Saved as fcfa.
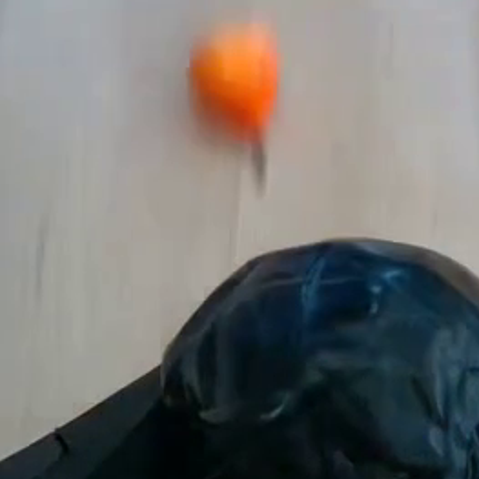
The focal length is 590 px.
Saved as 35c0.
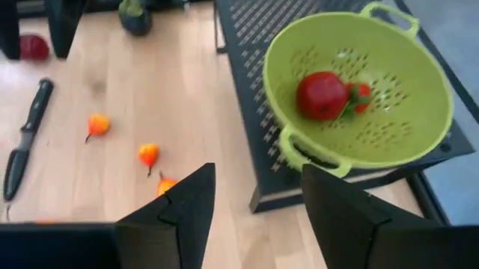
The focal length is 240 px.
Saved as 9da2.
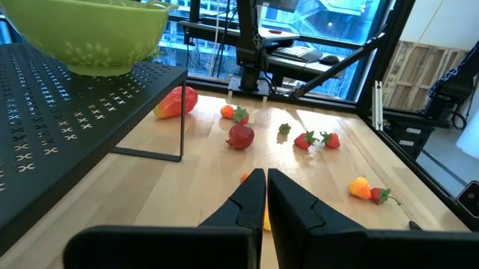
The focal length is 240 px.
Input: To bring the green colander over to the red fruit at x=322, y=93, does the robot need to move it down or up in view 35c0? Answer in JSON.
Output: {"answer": "down"}
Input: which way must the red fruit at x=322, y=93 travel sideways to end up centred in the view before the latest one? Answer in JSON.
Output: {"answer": "left"}
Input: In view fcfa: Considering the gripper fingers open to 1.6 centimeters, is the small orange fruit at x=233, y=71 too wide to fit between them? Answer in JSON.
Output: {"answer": true}
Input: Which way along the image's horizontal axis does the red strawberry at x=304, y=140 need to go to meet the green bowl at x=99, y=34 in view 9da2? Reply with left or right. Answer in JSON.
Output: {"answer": "left"}
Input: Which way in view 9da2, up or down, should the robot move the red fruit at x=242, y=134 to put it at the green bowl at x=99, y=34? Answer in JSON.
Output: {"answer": "up"}
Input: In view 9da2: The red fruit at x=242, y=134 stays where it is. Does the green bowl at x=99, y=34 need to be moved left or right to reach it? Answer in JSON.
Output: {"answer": "right"}
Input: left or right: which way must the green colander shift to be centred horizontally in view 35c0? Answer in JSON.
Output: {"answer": "left"}
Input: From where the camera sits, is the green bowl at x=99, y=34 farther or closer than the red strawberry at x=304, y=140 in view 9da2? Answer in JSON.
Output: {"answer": "closer"}
